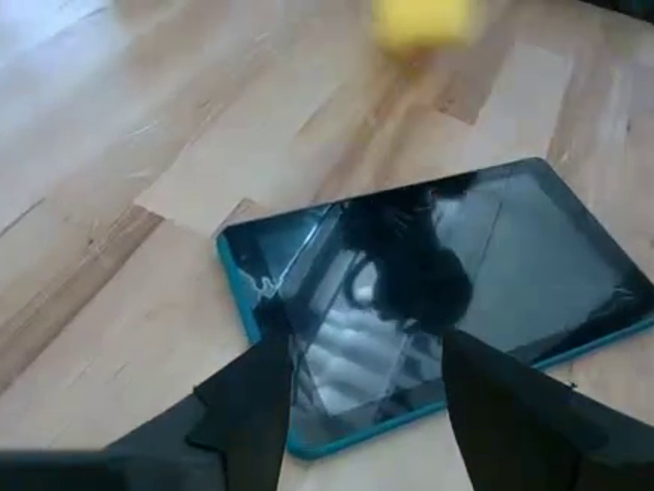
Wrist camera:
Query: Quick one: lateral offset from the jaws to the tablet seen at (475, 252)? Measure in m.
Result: right: 0.064m
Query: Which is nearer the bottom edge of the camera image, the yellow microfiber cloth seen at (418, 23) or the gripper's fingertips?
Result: the gripper's fingertips
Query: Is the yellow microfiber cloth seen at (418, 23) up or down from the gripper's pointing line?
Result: up
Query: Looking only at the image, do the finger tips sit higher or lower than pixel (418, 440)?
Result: higher
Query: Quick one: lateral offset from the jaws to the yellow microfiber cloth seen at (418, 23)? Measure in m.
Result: right: 0.050m
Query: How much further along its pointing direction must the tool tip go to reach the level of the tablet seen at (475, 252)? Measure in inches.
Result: 5.4in
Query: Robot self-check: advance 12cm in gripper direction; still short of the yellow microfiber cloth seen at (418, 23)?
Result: yes
